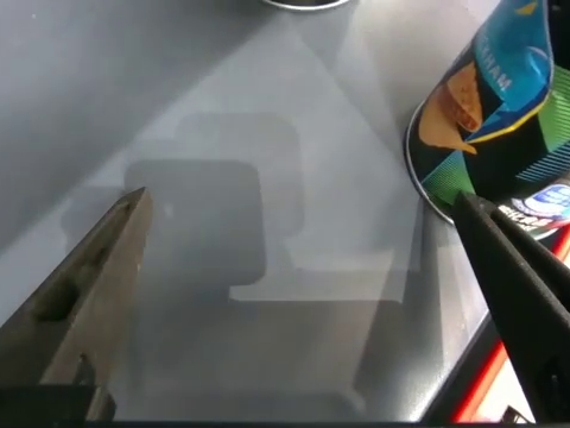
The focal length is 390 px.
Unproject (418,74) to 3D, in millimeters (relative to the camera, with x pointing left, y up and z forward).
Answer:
(-58, 60, 169)

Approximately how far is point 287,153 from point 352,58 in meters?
0.055

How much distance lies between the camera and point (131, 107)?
0.521 ft

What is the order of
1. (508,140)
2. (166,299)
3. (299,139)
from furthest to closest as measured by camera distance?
(299,139), (166,299), (508,140)

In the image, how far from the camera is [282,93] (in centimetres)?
16.4

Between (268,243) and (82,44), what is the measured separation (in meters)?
0.123

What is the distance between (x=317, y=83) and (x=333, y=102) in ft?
0.038

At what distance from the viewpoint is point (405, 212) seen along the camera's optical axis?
145 mm

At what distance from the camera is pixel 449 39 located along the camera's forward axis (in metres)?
0.177

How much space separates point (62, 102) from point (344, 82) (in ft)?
0.387

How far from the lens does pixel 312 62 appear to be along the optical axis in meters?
0.170

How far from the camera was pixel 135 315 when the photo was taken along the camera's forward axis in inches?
5.07

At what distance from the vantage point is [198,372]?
0.404 feet

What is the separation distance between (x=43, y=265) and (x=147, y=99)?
0.076 meters

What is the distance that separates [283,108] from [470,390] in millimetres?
122

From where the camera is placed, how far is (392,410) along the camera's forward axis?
121 millimetres

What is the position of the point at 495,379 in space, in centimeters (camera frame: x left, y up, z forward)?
(-6.8, -5.4, 12.6)

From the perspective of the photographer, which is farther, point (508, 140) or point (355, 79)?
point (355, 79)

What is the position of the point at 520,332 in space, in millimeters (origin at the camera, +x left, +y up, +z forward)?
(-58, -29, 95)

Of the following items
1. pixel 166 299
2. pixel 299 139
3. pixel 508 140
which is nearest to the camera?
pixel 508 140

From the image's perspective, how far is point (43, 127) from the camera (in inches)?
6.06

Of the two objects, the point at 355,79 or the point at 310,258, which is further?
the point at 355,79
